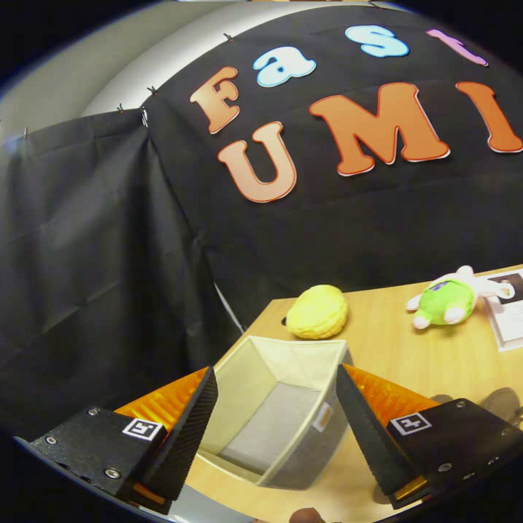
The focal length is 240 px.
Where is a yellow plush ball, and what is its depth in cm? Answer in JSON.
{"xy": [317, 311], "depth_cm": 54.3}
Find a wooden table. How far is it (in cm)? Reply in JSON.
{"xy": [457, 363], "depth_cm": 30.6}
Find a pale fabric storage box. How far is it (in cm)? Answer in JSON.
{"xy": [277, 407], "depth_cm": 40.9}
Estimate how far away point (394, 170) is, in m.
0.567
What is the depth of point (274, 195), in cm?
79.9
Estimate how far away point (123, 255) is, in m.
0.788
